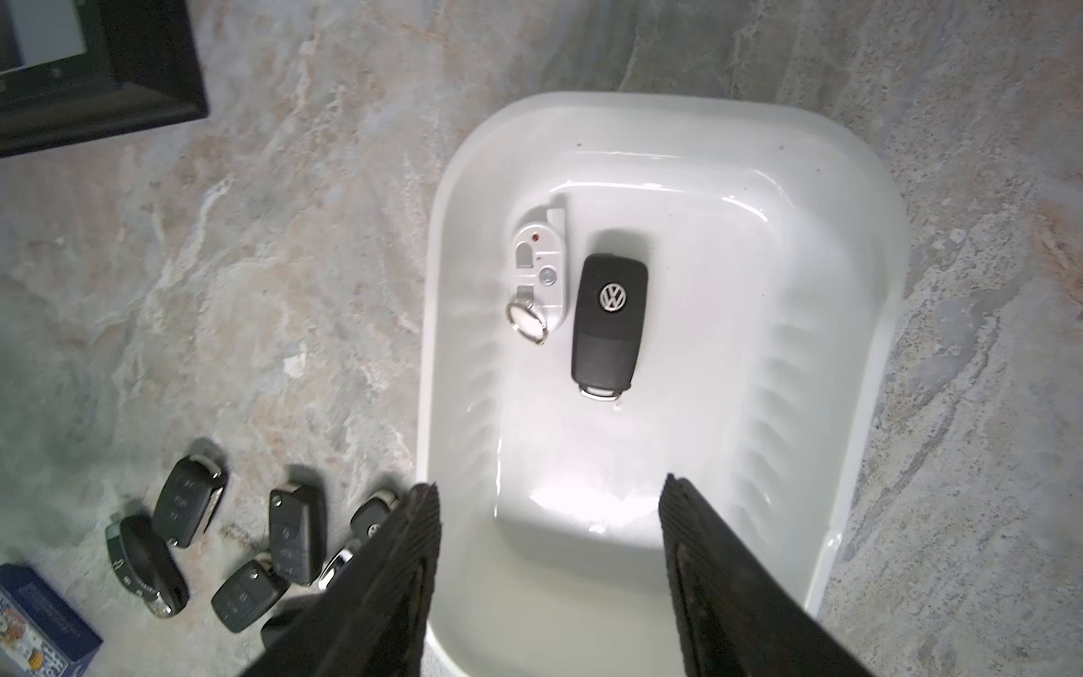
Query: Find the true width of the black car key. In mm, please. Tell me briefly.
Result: Roughly 34 millimeters.
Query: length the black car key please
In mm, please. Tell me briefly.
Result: Best guess, 70 millimeters.
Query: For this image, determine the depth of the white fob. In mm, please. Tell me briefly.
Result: The camera is 198 millimeters from the white fob.
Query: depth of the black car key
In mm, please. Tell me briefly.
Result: The black car key sits about 189 millimeters away.
